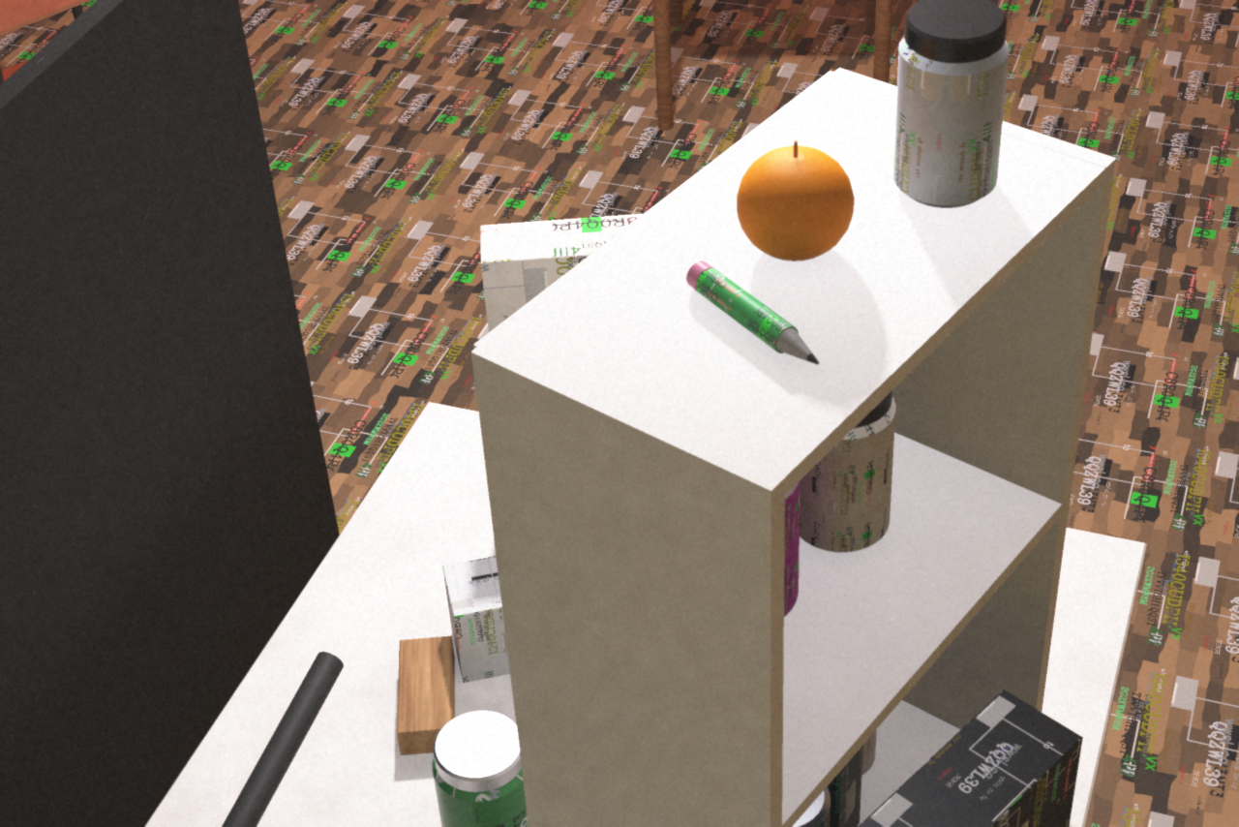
what's the gap in depth from the marker seen at <747, 311> to the block seen at <424, 691>
A rough figure will do.
Answer: 0.5 metres
What's the difference between how far point <1113, 205> is and how far the jar seen at <950, 102> is from the camera? A rough figure will do.
Answer: 2.2 metres
At what distance from the camera does point <327, 683> appear? A rough figure will do.
Answer: 1.5 metres
From this vantage point, how far off is point <1226, 442>? A rough figure will do.
Answer: 2.8 metres
What depth does the camera see point <1032, 651> at? A rough figure will do.
Answer: 1.4 metres
Who's farther from the camera here, point <309, 267> or point <993, 229>?
Answer: point <309, 267>
Can you tell how far point <15, 800> is from the camera? A rough figure will do.
Answer: 1.6 metres
Please compute the straight-line distance between point <1226, 442> and the marker seen at <747, 311>. A rough figure will do.
Answer: 1.9 metres
